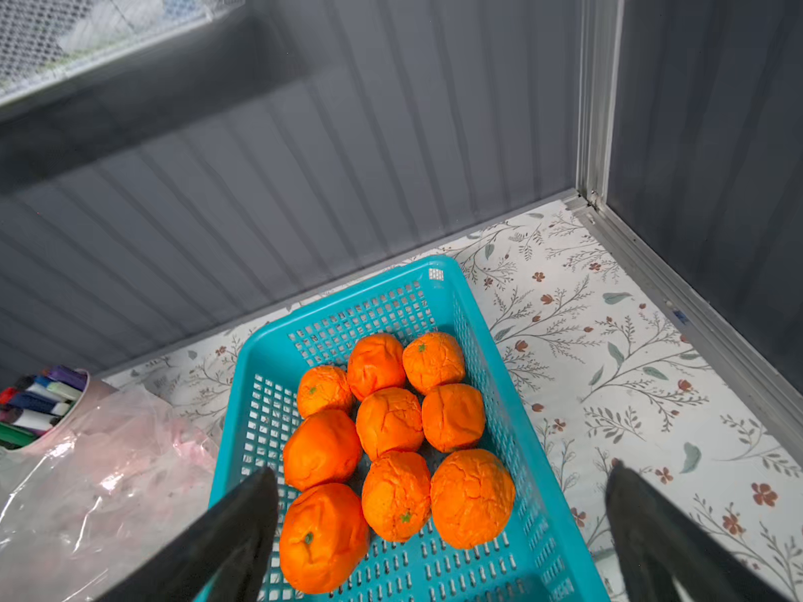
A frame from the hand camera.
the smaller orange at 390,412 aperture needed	6.4 centimetres
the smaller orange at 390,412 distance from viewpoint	32.9 centimetres
